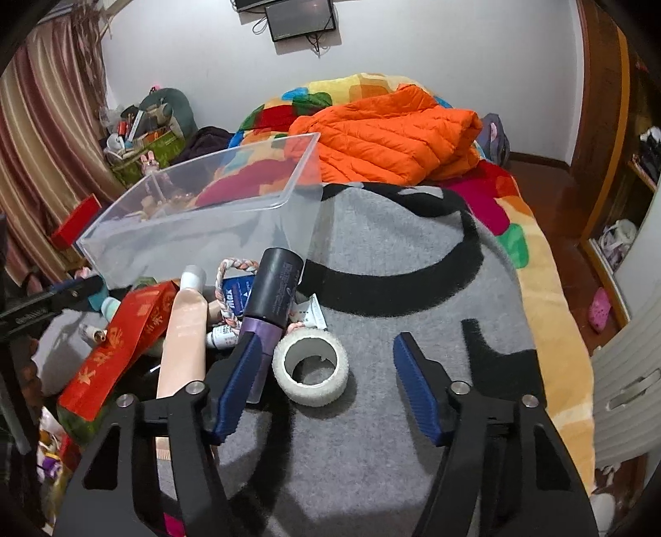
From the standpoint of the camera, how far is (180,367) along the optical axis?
12.5 cm

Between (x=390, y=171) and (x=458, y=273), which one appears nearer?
(x=458, y=273)

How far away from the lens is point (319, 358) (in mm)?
147

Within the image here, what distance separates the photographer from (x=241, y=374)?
0.284ft

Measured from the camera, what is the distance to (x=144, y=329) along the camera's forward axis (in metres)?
0.133

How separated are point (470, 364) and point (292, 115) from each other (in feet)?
2.840

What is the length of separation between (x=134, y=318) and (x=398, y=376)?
176mm

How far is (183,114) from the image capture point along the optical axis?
1.368 m

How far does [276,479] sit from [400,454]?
2.49 inches

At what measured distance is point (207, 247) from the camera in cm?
17.1

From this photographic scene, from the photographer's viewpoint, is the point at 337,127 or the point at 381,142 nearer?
the point at 381,142

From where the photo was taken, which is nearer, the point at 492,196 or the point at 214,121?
the point at 492,196

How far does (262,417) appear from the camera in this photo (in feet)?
0.400

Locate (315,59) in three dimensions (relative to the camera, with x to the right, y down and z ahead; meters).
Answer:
(-0.060, -1.369, 1.198)

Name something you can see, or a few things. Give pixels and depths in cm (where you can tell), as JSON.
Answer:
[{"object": "white tape roll", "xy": [310, 368], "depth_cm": 14.3}, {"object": "orange jacket", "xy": [393, 132], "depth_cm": 44.9}, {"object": "black-and-purple bottle", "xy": [275, 289], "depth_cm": 13.9}, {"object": "clear plastic bin", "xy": [198, 211]}]

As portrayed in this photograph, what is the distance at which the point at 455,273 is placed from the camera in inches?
6.90

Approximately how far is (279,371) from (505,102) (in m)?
2.085

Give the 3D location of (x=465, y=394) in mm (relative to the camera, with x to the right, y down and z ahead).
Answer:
(46, 39, 67)
